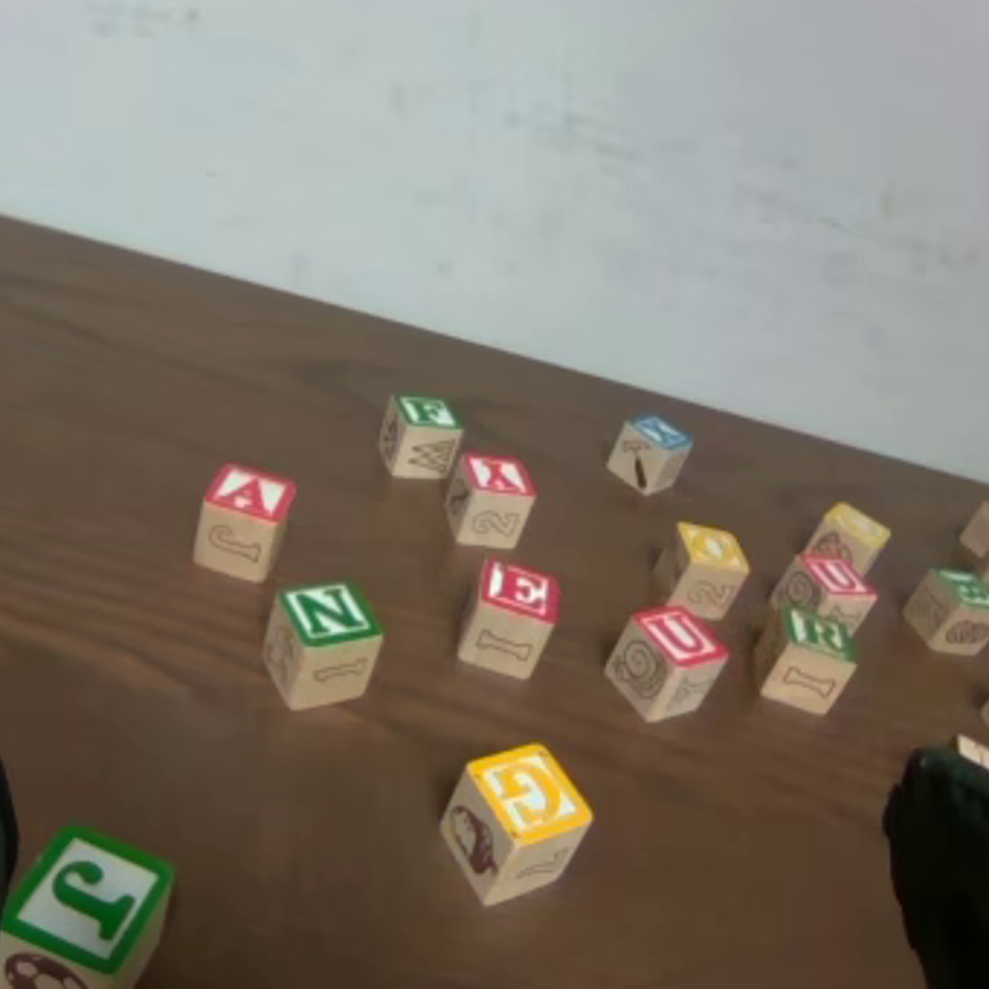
- What is the fingertip distance to the yellow-faced cube at column 700, row 572?
A. 345 mm
B. 190 mm
- A
- What's the fingertip-to-target distance if the target is the green-lettered cube at column 326, row 636?
A. 2034 mm
B. 459 mm
C. 218 mm
D. 966 mm
- C
